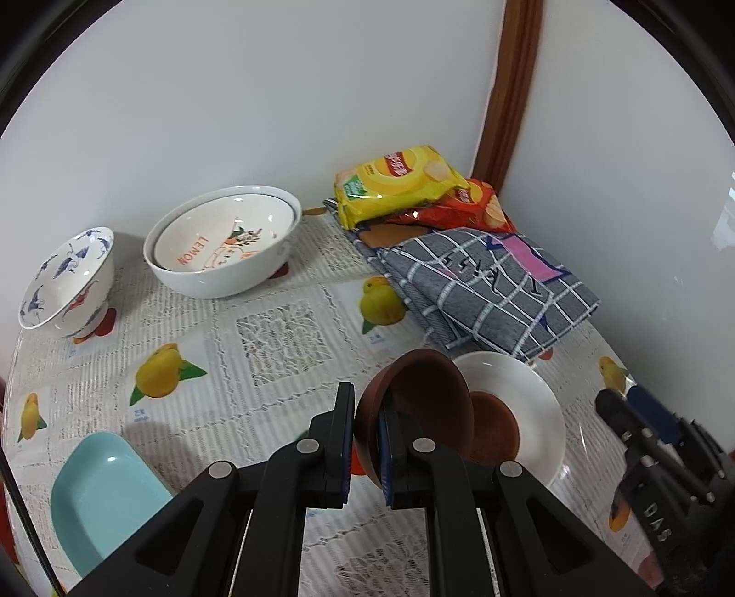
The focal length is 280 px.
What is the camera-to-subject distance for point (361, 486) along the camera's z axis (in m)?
0.19

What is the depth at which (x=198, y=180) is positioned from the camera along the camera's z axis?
315 mm

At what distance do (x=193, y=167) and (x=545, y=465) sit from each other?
1.675 ft

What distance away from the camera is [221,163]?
1.039ft

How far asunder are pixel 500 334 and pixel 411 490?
19.2 cm

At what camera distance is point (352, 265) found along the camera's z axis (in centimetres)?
35.1

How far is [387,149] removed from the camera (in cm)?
42.6

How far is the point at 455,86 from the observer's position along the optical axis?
1.207ft

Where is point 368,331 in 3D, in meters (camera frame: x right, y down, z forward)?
(0.006, 0.012, 0.286)

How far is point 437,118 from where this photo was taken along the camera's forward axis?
414mm

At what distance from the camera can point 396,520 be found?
171 mm

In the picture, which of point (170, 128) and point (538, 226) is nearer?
point (170, 128)

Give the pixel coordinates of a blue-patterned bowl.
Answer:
[69, 280]

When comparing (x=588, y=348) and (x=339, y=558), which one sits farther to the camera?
(x=588, y=348)

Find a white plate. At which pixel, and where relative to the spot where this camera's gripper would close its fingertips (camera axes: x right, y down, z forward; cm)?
(537, 413), offset (14.4, 4.3, 6.1)

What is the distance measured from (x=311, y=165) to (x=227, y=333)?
0.29 m

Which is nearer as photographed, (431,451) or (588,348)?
(431,451)

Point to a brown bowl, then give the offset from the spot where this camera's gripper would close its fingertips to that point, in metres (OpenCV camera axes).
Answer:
[427,404], offset (0.032, 0.008, 0.002)

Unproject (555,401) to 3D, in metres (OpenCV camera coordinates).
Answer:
(0.156, 0.067, 0.183)

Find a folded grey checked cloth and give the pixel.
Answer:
(491, 285)

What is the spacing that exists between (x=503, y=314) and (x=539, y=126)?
467 millimetres

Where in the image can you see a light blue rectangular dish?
[101, 501]
